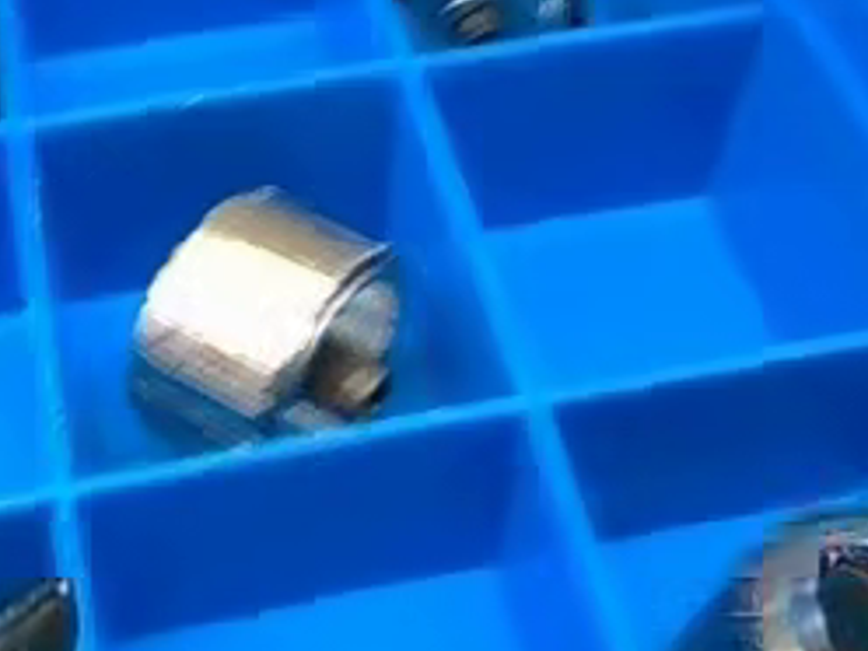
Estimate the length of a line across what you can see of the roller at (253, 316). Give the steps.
True size ≈ 3.3 cm
Edge pixels: (138, 316), (397, 316)
Apparent size = 397 − 138 = 259 px
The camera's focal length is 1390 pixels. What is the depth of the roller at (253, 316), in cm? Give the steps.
Distance = focal length × true size / apparent size = 1390 × 3.3 / 259 = 17.7 cm
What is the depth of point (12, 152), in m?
0.173
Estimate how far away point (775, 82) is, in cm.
18.1
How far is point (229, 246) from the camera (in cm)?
17.1
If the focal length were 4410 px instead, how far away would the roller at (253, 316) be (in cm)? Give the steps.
Distance = focal length × true size / apparent size = 4410 × 3.3 / 259 = 56.2 cm
